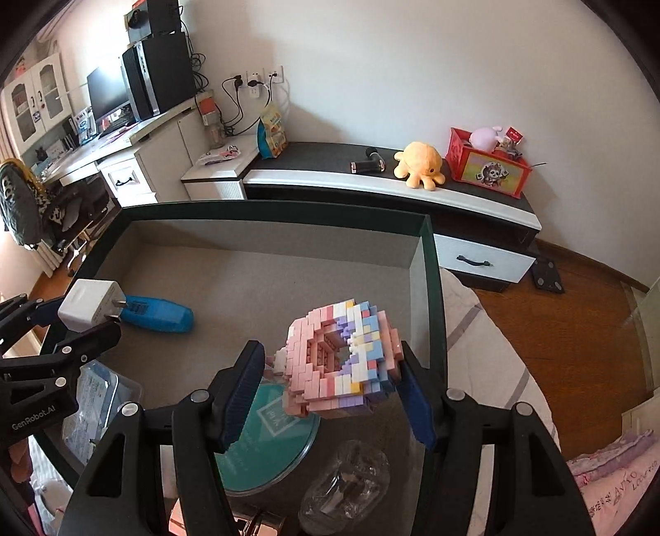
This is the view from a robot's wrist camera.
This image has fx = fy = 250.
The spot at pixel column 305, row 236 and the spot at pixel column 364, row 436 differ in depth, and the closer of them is the spot at pixel column 364, row 436.
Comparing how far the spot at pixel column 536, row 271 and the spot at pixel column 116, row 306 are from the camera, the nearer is the spot at pixel column 116, row 306.
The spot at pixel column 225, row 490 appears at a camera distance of 8 cm.
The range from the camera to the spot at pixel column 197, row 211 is 18 cm.
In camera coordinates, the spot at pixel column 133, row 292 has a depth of 19 cm.
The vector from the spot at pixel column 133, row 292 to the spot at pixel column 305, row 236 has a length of 17 cm.
